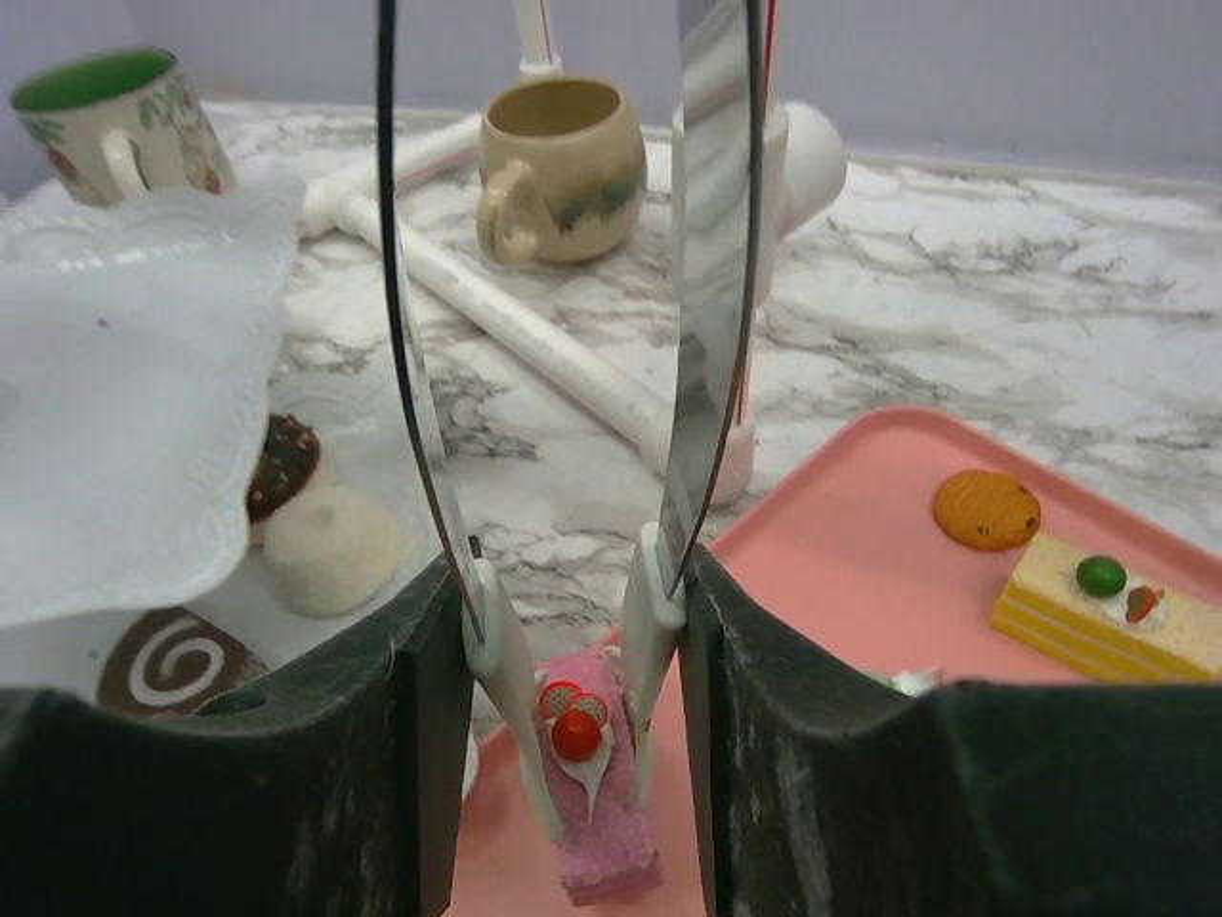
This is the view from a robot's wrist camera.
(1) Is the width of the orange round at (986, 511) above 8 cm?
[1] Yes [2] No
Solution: [2]
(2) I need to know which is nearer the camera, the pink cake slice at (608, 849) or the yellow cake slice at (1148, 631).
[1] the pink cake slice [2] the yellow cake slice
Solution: [1]
